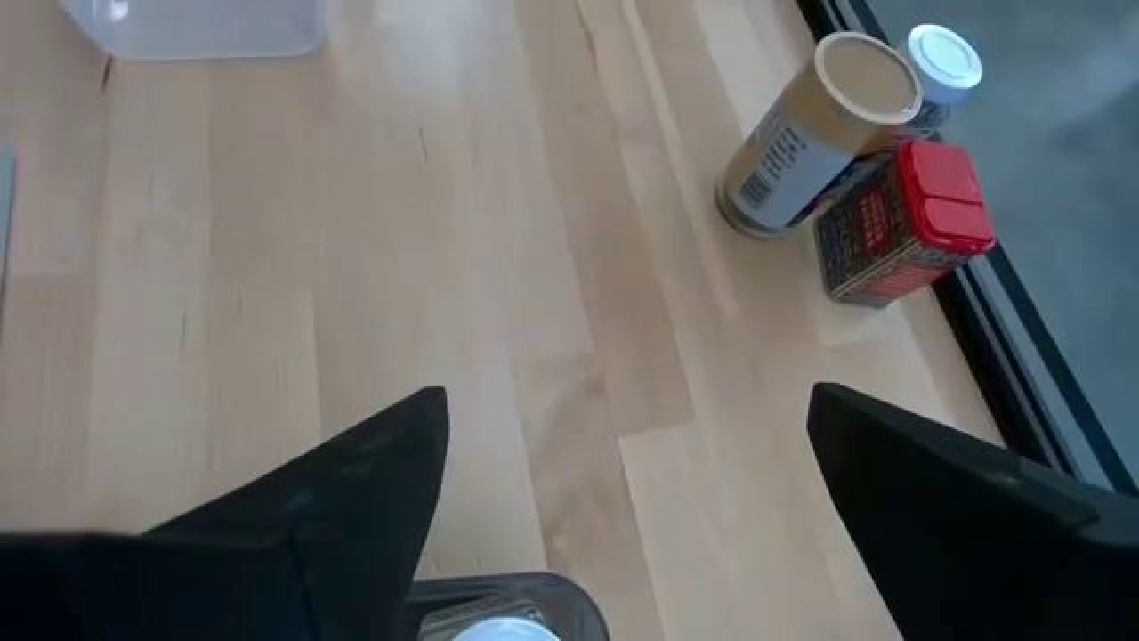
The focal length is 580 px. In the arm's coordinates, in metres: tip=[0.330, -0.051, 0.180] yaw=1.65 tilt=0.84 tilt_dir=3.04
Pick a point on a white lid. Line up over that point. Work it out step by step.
White lid: at (944, 56)
Going straight down, the gripper lands at: (514, 532)
Error right in the image: about 0.207 m
Error up in the image: about 0.232 m
Image right, in the arm's axes = (cos(yaw), sin(yaw)) = (cos(1.65), sin(1.65)) = (-0.079, 0.997)
Image up, in the arm's axes = (-sin(yaw), cos(yaw)) = (-0.997, -0.079)
Move = error right * image right + error up * image up = 0.207 * (-0.079, 0.997) + 0.232 * (-0.997, -0.079) = (-0.248, 0.188) m
Goal = tip + move = (0.330, -0.051) + (-0.248, 0.188) = (0.082, 0.137) m
Distance to move = sqrt((-0.248)^2 + 0.188^2) = 0.311 m
Already lined up (within 0.02 m)? 0.311 >= 0.02, so no
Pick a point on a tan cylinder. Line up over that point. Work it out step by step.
Tan cylinder: at (848, 100)
Going straight down, the gripper lands at: (514, 532)
Error right in the image: about 0.136 m
Error up in the image: about 0.182 m
Image right, in the arm's axes = (cos(yaw), sin(yaw)) = (cos(1.65), sin(1.65)) = (-0.079, 0.997)
Image up, in the arm's axes = (-sin(yaw), cos(yaw)) = (-0.997, -0.079)
Move = error right * image right + error up * image up = 0.136 * (-0.079, 0.997) + 0.182 * (-0.997, -0.079) = (-0.192, 0.121) m
Goal = tip + move = (0.330, -0.051) + (-0.192, 0.121) = (0.138, 0.070) m
Distance to move = sqrt((-0.192)^2 + 0.121^2) = 0.227 m
Already lined up (within 0.02 m)? 0.227 >= 0.02, so no
